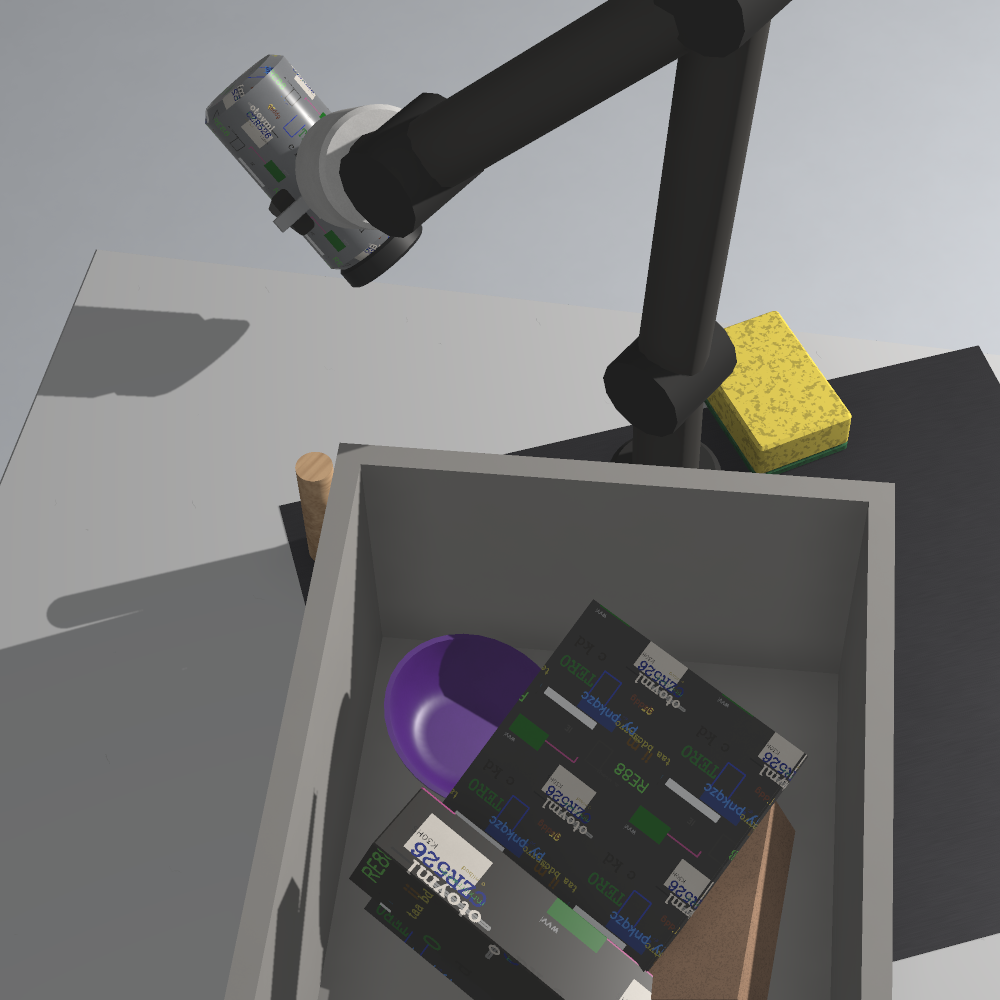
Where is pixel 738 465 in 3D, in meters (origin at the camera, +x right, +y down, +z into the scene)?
(0.152, -0.022, 1.375)

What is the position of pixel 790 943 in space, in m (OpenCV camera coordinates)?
(0.157, 0.240, 1.169)

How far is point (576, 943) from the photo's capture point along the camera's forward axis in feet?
3.35

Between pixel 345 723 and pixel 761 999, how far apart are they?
28.7 centimetres

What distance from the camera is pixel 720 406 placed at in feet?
4.53

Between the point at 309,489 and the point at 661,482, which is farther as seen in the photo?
the point at 309,489

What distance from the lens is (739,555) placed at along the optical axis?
1.19 m

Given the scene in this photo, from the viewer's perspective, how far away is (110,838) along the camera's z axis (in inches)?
48.17

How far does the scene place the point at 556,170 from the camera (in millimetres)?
2503

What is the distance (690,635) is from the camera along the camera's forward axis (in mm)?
1259

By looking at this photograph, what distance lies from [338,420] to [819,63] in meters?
1.38

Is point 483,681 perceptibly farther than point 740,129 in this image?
Yes

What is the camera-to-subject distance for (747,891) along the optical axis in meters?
1.03

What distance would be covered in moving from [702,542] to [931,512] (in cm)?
22.6

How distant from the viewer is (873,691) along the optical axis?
3.507 ft

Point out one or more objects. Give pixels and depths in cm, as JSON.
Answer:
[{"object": "sponge", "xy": [777, 400], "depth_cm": 136.3}]

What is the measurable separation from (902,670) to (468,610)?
0.852 ft

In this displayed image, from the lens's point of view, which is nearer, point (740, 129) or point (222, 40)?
point (740, 129)
